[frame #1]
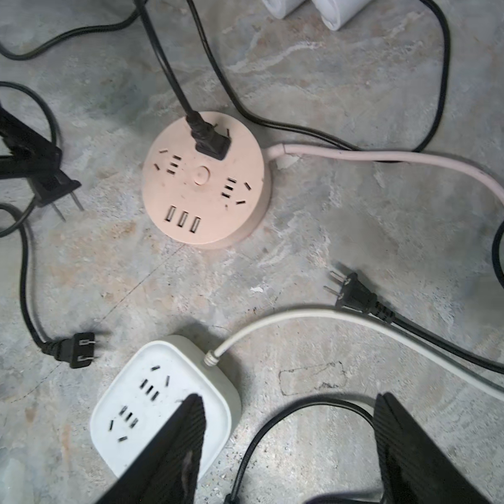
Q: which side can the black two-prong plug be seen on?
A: right
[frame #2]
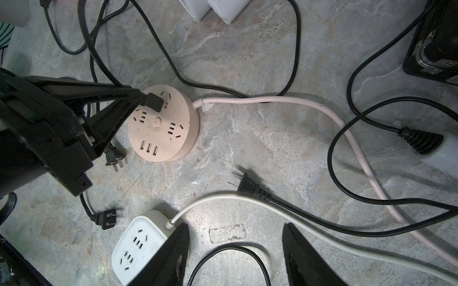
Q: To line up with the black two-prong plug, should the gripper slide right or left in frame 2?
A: left
